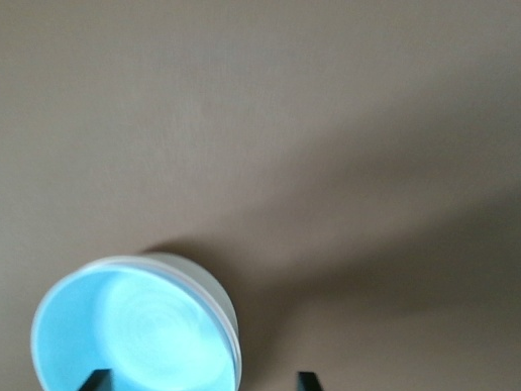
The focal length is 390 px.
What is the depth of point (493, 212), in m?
0.21
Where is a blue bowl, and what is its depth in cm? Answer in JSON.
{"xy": [148, 317], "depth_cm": 25.4}
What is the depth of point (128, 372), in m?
0.26
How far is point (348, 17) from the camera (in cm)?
20.0
